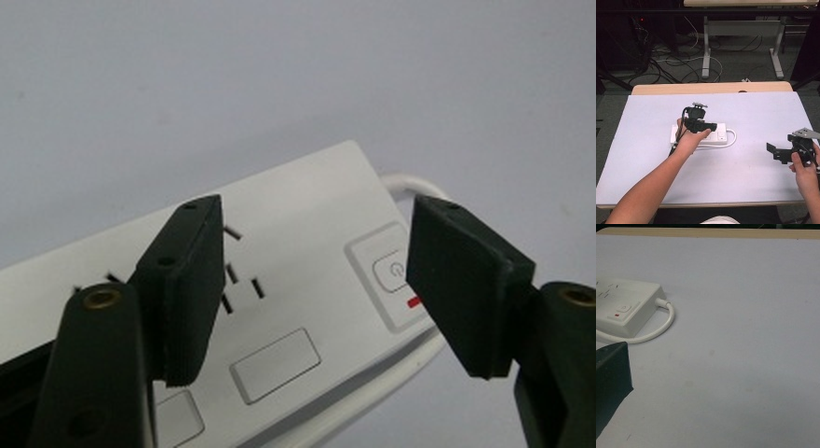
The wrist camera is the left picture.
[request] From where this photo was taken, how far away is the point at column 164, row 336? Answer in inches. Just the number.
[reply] 3.0
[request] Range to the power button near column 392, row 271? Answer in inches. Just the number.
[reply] 6.2
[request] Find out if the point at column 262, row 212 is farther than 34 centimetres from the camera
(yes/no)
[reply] no
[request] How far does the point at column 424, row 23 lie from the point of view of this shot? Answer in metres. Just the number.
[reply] 0.255
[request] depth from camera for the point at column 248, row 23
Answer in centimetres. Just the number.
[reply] 22.3
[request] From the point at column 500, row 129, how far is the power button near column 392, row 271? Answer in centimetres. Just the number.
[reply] 13.5
